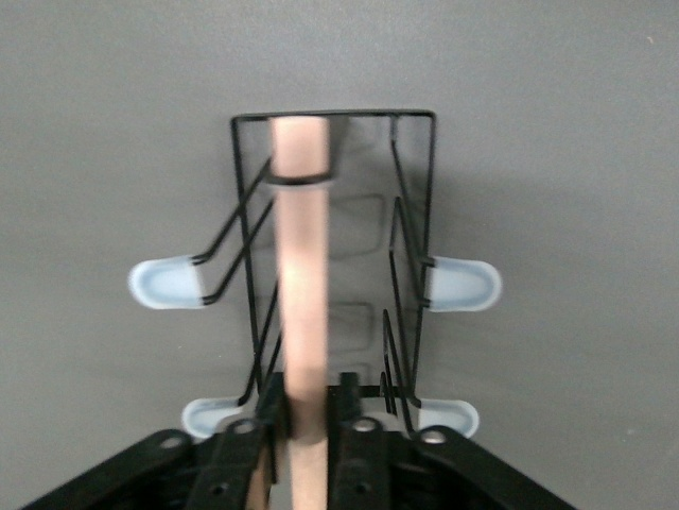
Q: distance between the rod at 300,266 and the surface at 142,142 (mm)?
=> 213
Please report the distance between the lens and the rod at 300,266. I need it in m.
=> 0.128
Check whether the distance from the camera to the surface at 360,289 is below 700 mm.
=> Yes
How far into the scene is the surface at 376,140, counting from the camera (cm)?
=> 27.3
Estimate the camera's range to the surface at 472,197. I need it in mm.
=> 286
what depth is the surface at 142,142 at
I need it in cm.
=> 28.0
